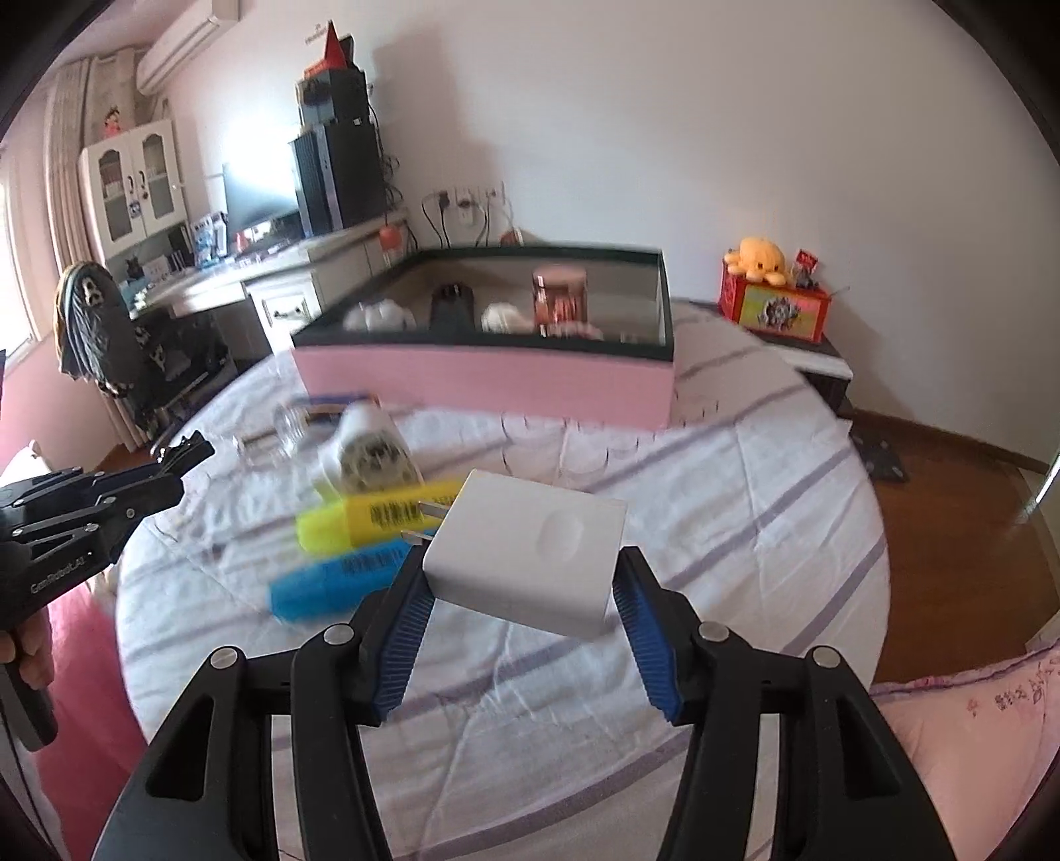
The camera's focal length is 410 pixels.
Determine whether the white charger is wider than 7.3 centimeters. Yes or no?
No
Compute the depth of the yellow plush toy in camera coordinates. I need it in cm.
91
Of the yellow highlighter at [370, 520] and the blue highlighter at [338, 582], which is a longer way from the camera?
yellow highlighter
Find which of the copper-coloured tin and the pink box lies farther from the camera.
copper-coloured tin
